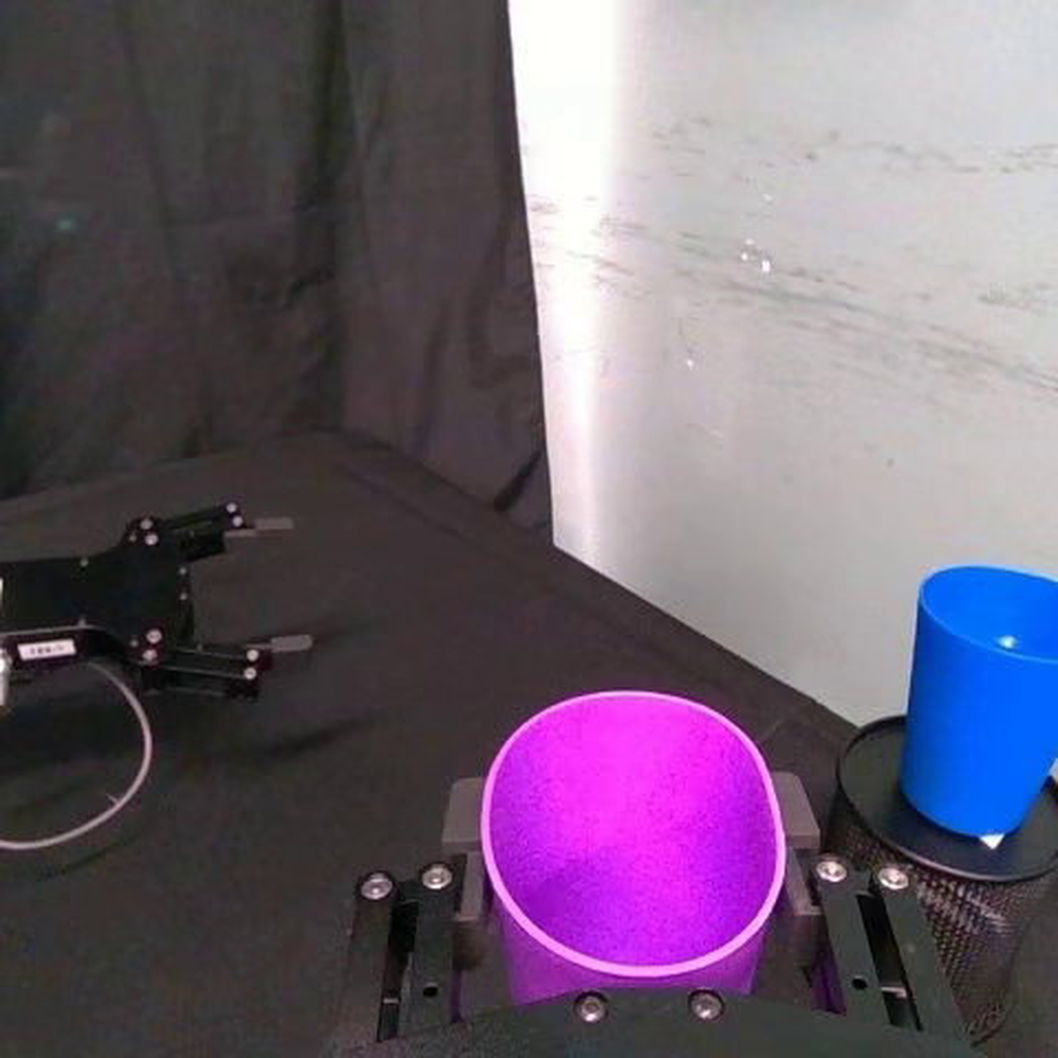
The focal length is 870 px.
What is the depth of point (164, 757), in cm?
46.7
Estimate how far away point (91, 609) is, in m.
0.383
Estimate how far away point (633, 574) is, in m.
1.099
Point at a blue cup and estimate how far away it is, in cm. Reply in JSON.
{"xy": [997, 748], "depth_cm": 28.3}
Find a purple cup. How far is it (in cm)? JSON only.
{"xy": [631, 810], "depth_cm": 17.0}
